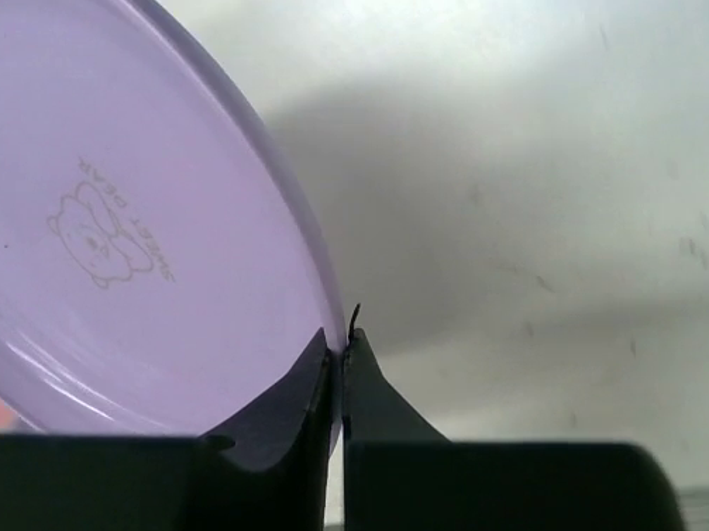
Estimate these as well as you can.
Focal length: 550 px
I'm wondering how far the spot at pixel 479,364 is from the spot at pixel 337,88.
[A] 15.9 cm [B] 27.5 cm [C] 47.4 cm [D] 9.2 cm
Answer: [A] 15.9 cm
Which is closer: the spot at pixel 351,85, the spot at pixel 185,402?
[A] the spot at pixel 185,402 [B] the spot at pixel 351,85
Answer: [A] the spot at pixel 185,402
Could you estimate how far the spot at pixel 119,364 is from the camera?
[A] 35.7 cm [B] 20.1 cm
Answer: [B] 20.1 cm
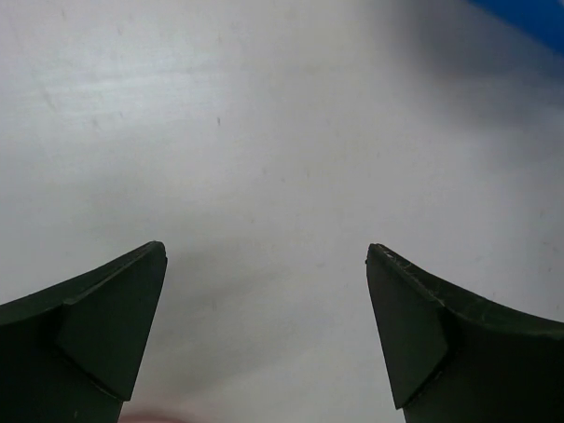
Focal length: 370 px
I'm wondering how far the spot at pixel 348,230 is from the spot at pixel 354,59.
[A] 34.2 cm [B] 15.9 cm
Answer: [B] 15.9 cm
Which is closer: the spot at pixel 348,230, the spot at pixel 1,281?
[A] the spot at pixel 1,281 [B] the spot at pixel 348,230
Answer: [A] the spot at pixel 1,281
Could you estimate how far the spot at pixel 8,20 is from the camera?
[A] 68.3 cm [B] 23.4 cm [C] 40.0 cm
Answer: [B] 23.4 cm
